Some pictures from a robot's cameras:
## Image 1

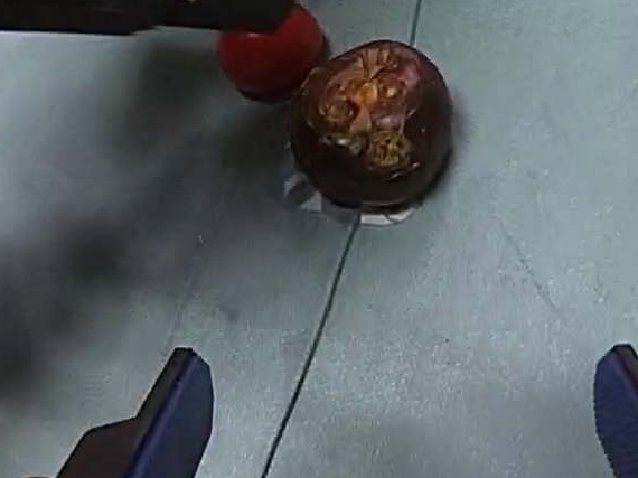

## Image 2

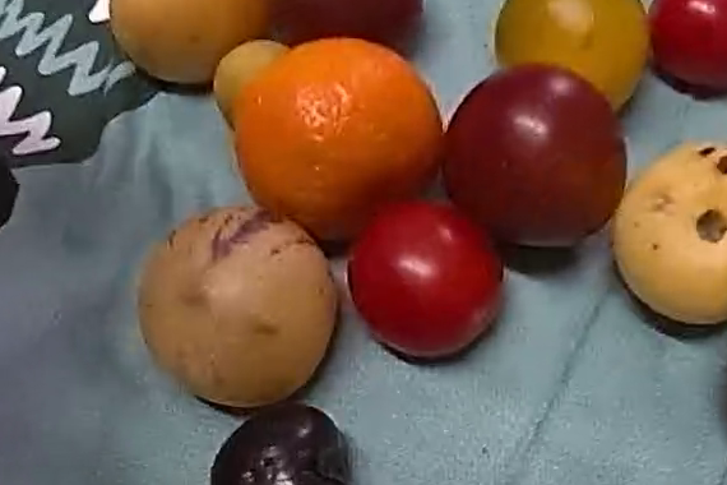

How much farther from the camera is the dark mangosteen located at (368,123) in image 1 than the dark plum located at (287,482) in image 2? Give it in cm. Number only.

2.9

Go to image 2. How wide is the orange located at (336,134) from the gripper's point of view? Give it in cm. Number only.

4.4

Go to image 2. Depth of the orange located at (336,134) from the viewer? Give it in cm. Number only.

15.5

